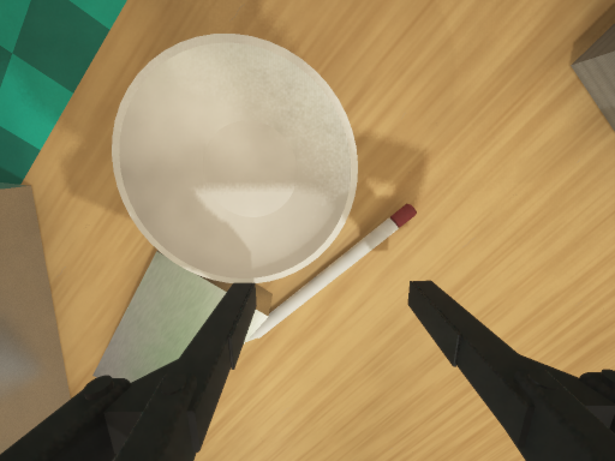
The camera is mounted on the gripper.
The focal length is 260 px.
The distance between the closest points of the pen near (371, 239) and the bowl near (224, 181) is 2.5 centimetres.
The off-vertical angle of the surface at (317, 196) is 46°.
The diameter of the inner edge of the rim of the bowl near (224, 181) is 8.6 centimetres.
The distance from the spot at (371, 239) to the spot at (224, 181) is 7.8 centimetres.
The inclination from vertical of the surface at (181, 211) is 44°.
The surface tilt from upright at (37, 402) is 0°.
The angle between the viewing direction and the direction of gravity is 17°.
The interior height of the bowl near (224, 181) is 2.6 centimetres.
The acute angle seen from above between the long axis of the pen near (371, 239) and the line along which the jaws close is 41°.
